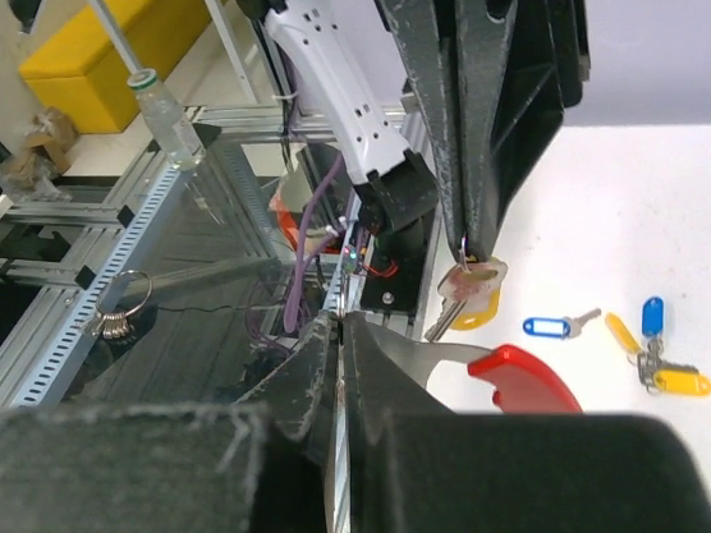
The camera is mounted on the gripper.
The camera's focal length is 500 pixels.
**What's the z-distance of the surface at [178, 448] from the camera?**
Approximately 3.2 centimetres.

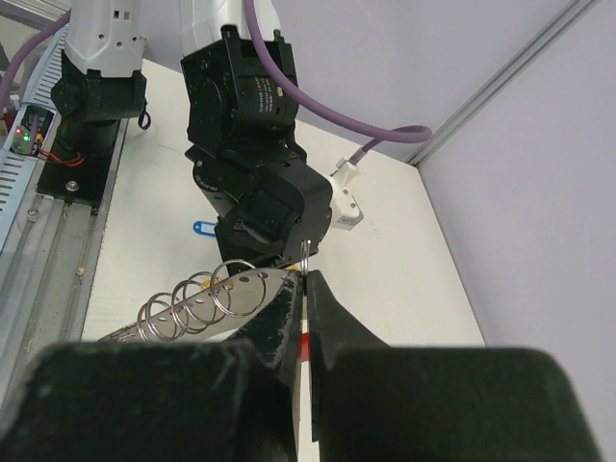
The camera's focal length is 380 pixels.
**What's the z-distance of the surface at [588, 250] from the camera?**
Approximately 65.3 centimetres.

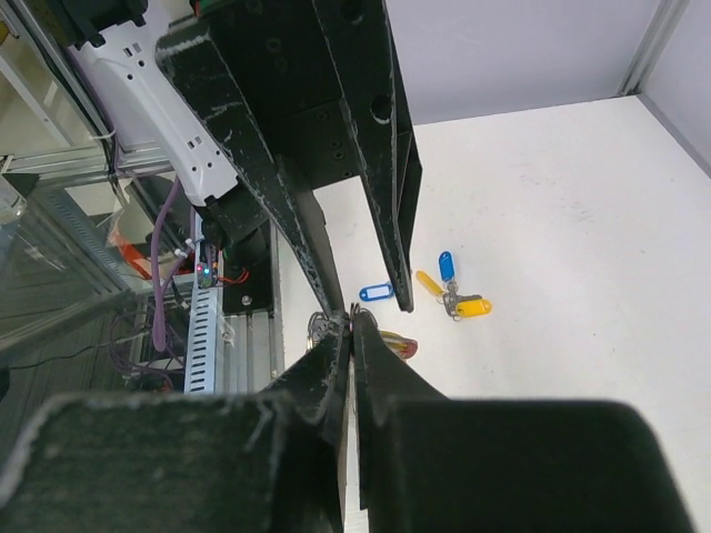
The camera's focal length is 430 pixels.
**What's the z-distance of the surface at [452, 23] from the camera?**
Approximately 71.8 centimetres.

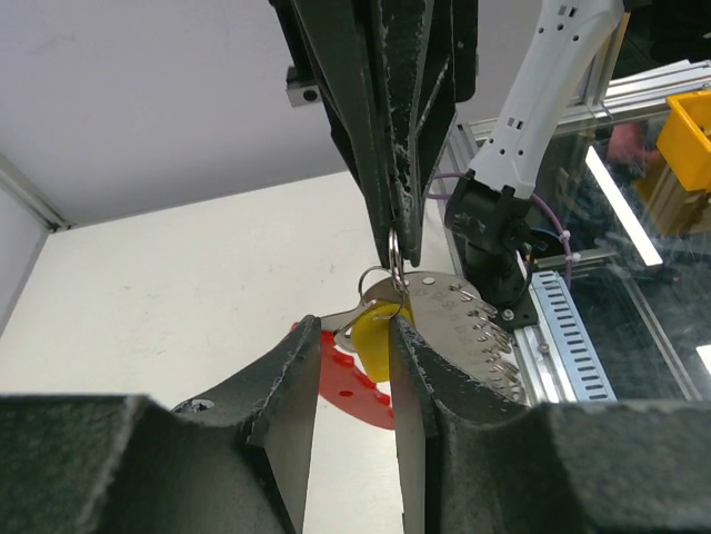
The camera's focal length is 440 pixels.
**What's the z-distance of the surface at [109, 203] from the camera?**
Approximately 83.1 centimetres.

